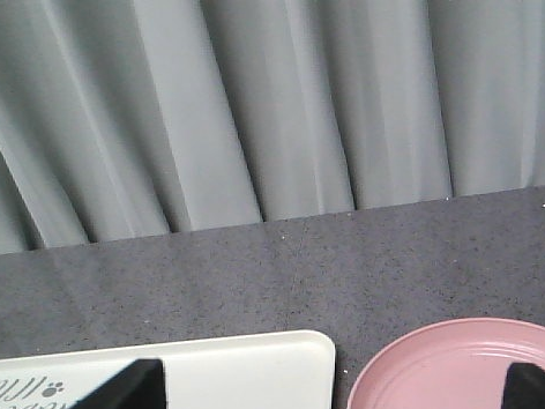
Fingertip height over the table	25.5 cm
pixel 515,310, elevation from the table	0.0 cm
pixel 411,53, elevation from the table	19.3 cm
